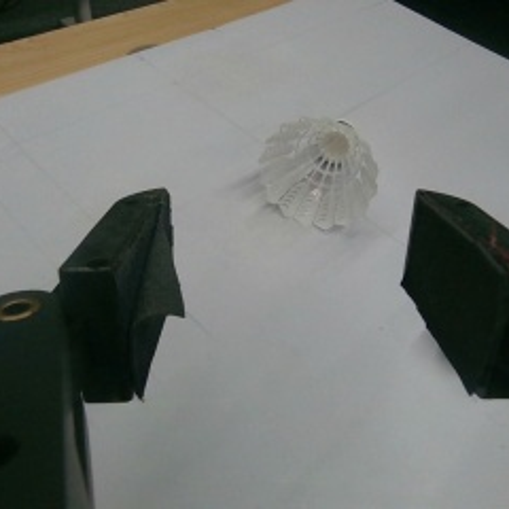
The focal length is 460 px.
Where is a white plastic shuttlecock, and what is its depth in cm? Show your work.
Location: (321, 143)
Edges: (261, 173), (376, 173)
Size in pixels = 376 − 261 = 115 px
Real size ≈ 6.3 cm
Distance = focal length × real size / size in pixels = 460 × 6.3 / 115 = 25.2 cm
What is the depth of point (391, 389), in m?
0.206
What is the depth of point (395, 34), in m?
0.441
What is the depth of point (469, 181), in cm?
31.1
